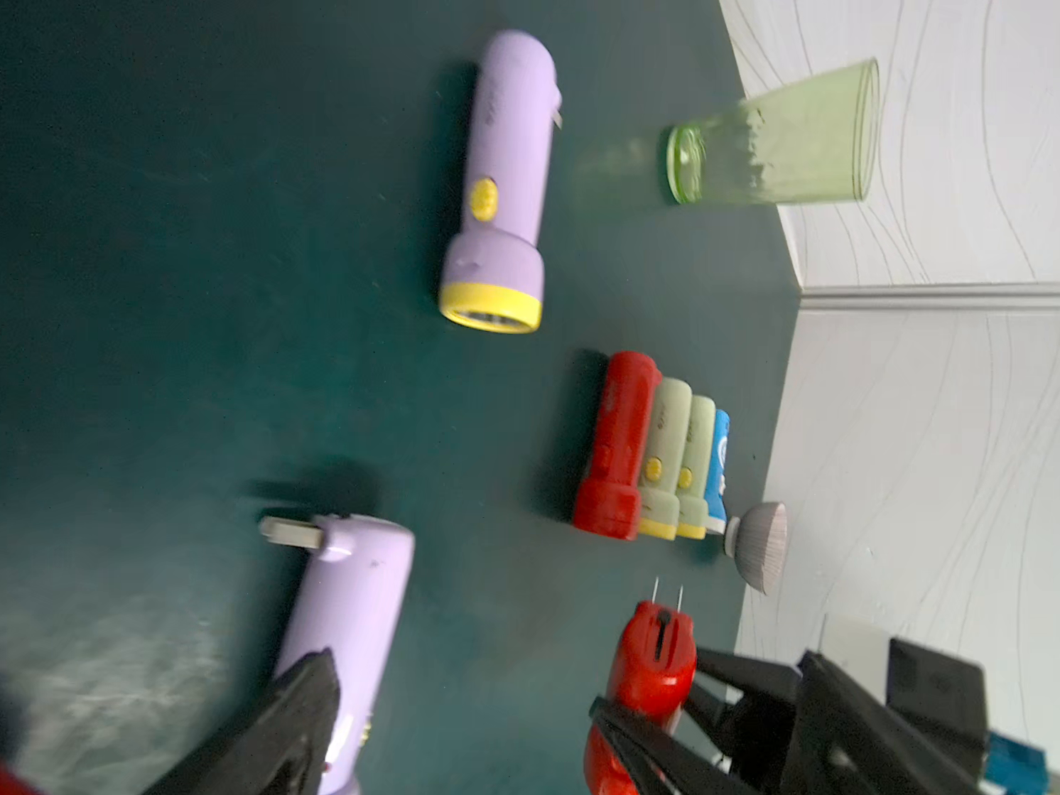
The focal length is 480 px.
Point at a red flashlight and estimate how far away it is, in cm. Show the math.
Position in the image: (606, 499)
Opposite edges: (603, 535), (634, 352)
Apparent span = sqrt((634 - 603)^2 + (535 - 352)^2) = 186 px
Physical span ≈ 11.8 cm
Depth = focal length * physical span / apparent span = 480 * 11.8 / 186 = 30.5 cm
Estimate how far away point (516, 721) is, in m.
0.31
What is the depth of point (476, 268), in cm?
20.0
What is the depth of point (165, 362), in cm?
14.6
